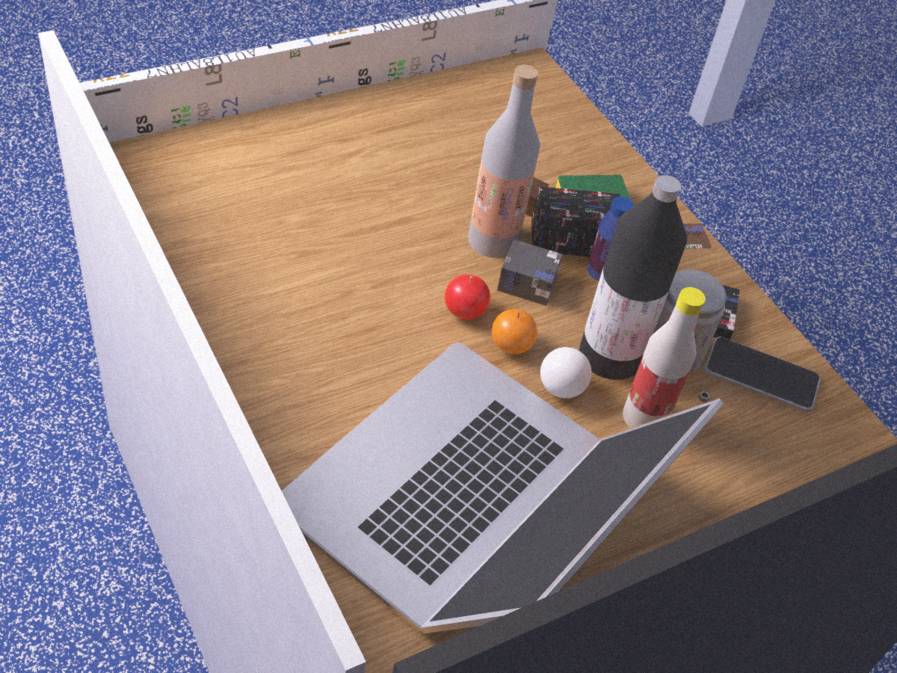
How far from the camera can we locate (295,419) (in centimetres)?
144.2

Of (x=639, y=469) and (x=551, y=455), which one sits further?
(x=551, y=455)

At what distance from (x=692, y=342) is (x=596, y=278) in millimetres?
312

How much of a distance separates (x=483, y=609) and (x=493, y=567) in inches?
4.16

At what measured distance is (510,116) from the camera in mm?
1516

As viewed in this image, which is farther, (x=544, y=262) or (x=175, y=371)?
(x=544, y=262)

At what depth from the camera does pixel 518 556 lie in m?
1.252

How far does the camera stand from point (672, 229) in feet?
4.479

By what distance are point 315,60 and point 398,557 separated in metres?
0.873

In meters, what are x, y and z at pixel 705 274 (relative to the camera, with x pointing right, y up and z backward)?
(0.339, 0.082, -1.515)

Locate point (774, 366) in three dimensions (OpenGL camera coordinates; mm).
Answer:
(451, -42, -1584)

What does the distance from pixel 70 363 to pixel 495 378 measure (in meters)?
1.184

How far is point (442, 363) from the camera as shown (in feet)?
4.972

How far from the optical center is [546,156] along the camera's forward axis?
6.047ft

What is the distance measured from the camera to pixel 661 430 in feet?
4.324

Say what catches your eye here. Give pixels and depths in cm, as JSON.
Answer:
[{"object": "box", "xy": [529, 272], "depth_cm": 159.5}, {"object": "phone", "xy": [762, 374], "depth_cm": 157.2}]

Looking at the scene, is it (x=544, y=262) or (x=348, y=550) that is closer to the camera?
(x=348, y=550)

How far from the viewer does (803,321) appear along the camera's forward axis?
8.751 feet
